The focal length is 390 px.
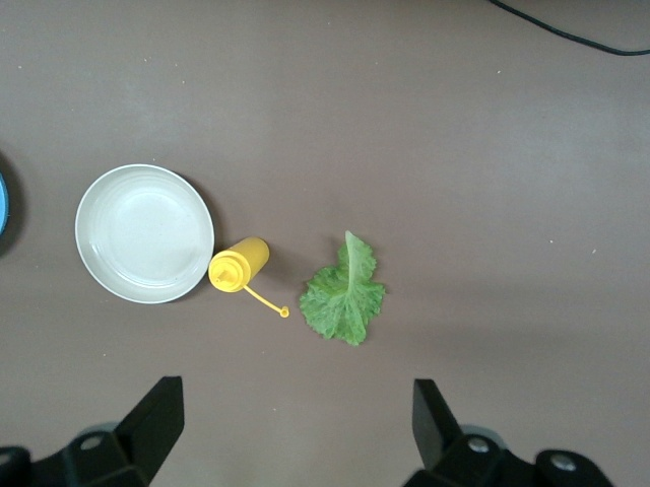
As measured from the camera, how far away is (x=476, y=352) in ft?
1.933

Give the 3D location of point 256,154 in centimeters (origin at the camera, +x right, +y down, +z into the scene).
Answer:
(-10.0, -12.8, 55.4)

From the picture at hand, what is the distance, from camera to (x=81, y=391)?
24.34 inches

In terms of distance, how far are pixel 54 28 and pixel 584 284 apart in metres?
0.831

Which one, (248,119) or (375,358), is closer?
(248,119)

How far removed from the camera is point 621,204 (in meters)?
0.550

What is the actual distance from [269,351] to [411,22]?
0.509 metres

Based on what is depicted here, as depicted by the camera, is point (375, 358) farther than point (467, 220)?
Yes

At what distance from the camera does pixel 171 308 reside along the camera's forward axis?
59.3 cm

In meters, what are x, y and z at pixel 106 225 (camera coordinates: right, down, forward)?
(-0.322, -0.028, 0.568)

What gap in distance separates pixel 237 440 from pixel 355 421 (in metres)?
0.193

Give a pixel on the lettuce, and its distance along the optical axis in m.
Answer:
(346, 294), 0.558 m

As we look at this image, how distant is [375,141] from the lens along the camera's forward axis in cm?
54.7

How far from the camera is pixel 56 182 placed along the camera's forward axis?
0.568 meters

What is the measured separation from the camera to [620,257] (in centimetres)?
56.1

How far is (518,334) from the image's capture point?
1.913 feet

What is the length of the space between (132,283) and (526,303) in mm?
583
